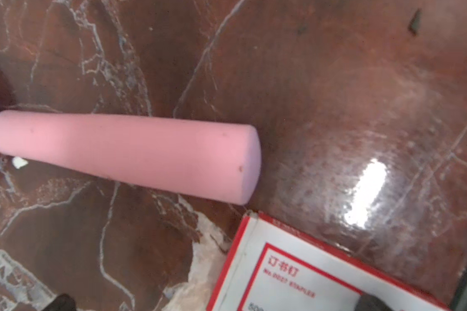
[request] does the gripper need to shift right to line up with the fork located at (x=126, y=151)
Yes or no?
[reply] no
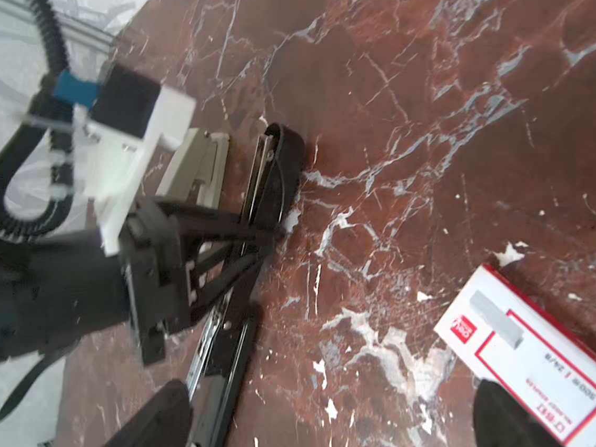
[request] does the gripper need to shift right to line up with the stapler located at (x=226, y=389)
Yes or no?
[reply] no
